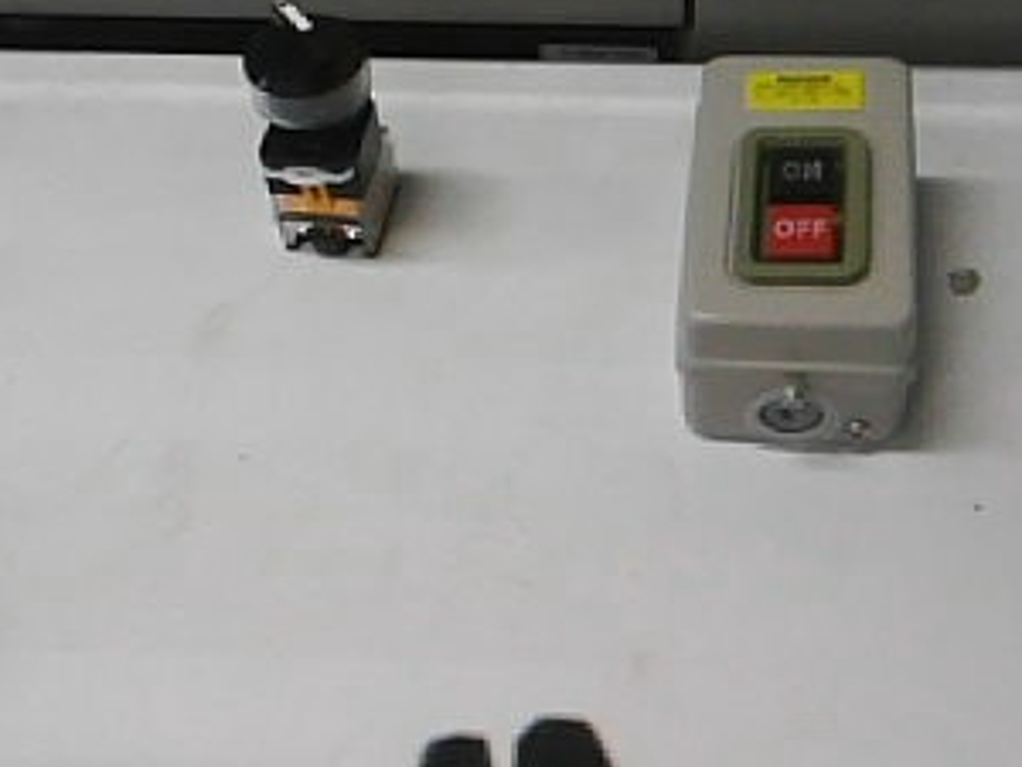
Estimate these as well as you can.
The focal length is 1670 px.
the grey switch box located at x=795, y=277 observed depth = 40.9 cm
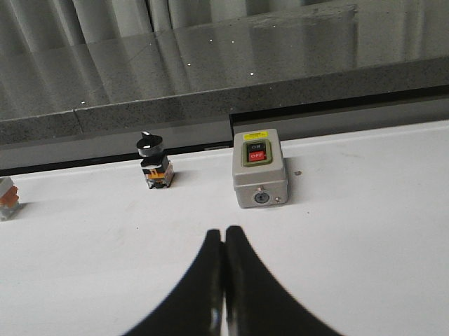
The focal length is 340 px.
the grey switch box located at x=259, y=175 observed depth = 36.8 cm
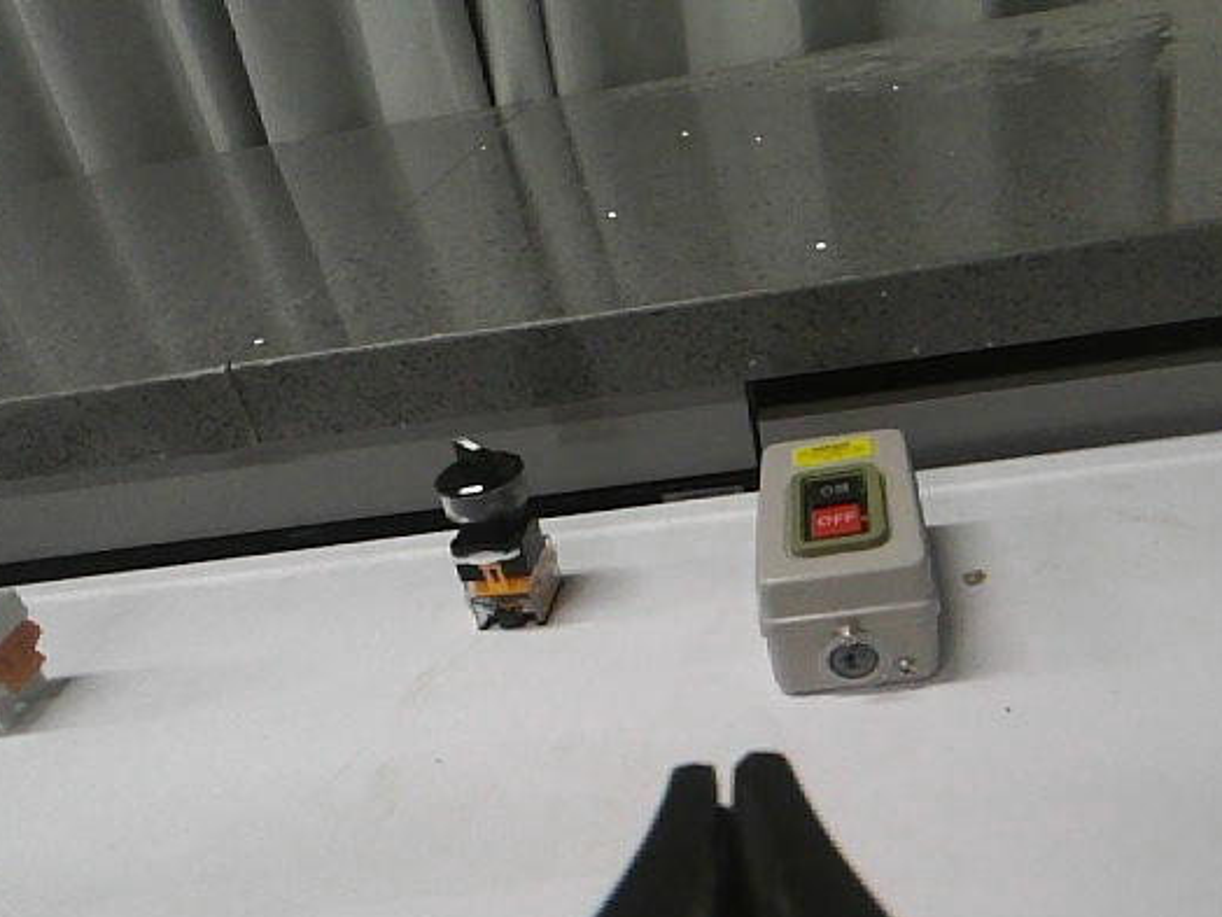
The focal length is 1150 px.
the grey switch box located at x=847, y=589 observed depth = 36.8 cm
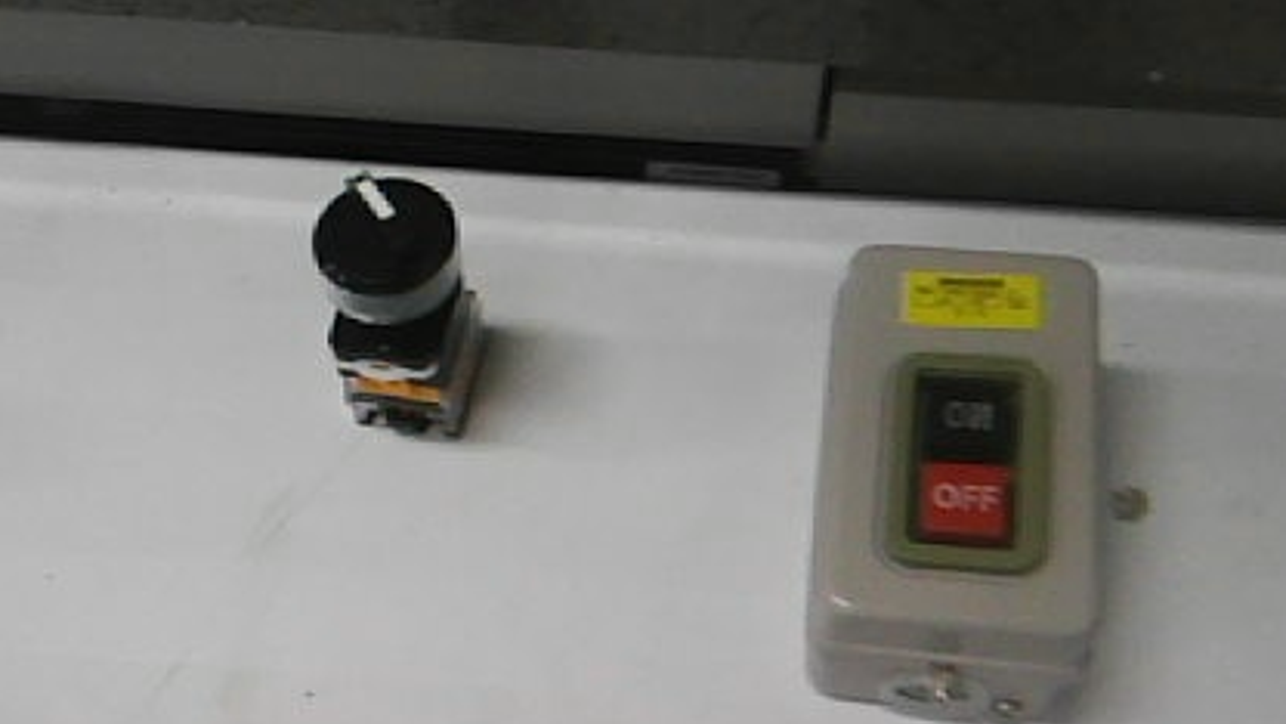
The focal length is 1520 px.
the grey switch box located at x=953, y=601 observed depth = 31.5 cm
